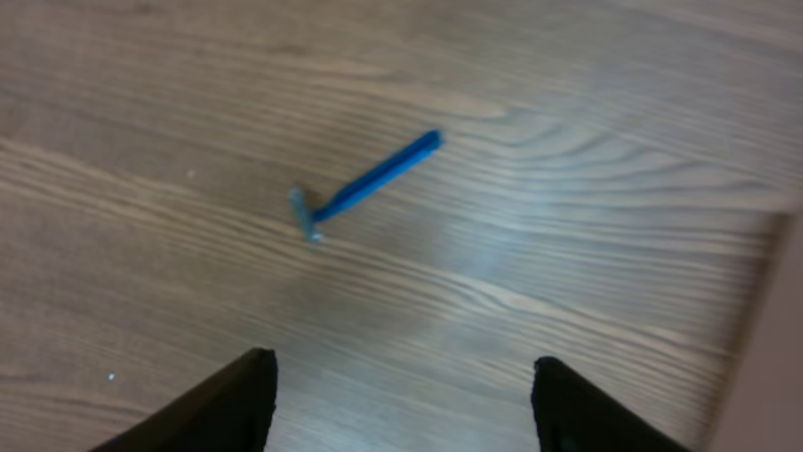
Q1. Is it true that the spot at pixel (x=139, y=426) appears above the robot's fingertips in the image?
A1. No.

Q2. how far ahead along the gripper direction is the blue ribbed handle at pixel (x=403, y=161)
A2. Roughly 20.2 centimeters.

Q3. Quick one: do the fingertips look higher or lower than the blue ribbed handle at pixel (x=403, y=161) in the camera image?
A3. Lower.

